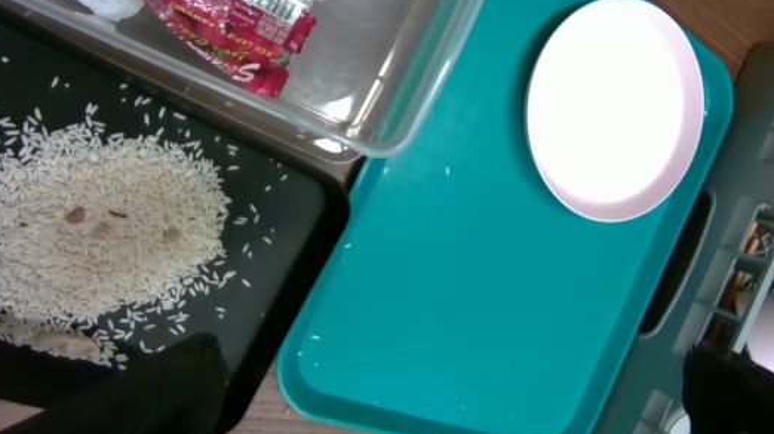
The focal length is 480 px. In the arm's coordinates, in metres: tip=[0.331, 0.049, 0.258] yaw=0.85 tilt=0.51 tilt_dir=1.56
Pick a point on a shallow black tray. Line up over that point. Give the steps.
Shallow black tray: pixel (28, 378)
Spot straight below the gripper: (308, 190)
Offset right in the image ≈ -0.166 m
Offset up in the image ≈ -0.106 m
Image right, in the arm's axes = (cos(yaw), sin(yaw)) = (cos(0.85), sin(0.85)) = (0.660, 0.751)
Image up, in the arm's axes = (-sin(yaw), cos(yaw)) = (-0.751, 0.660)
Move = offset right · image right + offset up · image up = -0.166 · (0.660, 0.751) + (-0.106) · (-0.751, 0.660) = (-0.030, -0.195) m
Goal = tip + move = (0.331, 0.049) + (-0.030, -0.195) = (0.301, -0.146) m
Distance to move = √((-0.030)² + (-0.195)²) = 0.197 m
Lined up before the move (within 0.02 m)? 0.197 ≥ 0.02, so no
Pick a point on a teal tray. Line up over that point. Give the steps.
Teal tray: pixel (457, 345)
Spot straight below the gripper: (308, 190)
Offset right in the image ≈ 0.114 m
Offset up in the image ≈ -0.136 m
Image right, in the arm's axes = (cos(yaw), sin(yaw)) = (cos(0.85), sin(0.85)) = (0.660, 0.751)
Image up, in the arm's axes = (-sin(yaw), cos(yaw)) = (-0.751, 0.660)
Move = offset right · image right + offset up · image up = 0.114 · (0.660, 0.751) + (-0.136) · (-0.751, 0.660) = (0.177, -0.004) m
Goal = tip + move = (0.331, 0.049) + (0.177, -0.004) = (0.508, 0.045) m
Distance to move = √(0.177² + (-0.004)²) = 0.177 m
Lined up before the move (within 0.02 m)? 0.177 ≥ 0.02, so no
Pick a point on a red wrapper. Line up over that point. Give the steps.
Red wrapper: pixel (233, 11)
Spot straight below the gripper: (308, 190)
Offset right in the image ≈ -0.042 m
Offset up in the image ≈ 0.110 m
Image right, in the arm's axes = (cos(yaw), sin(yaw)) = (cos(0.85), sin(0.85)) = (0.660, 0.751)
Image up, in the arm's axes = (-sin(yaw), cos(yaw)) = (-0.751, 0.660)
Move = offset right · image right + offset up · image up = -0.042 · (0.660, 0.751) + 0.110 · (-0.751, 0.660) = (-0.110, 0.041) m
Goal = tip + move = (0.331, 0.049) + (-0.110, 0.041) = (0.221, 0.090) m
Distance to move = √((-0.110)² + 0.041²) = 0.117 m
Lined up before the move (within 0.02 m)? 0.117 ≥ 0.02, so no
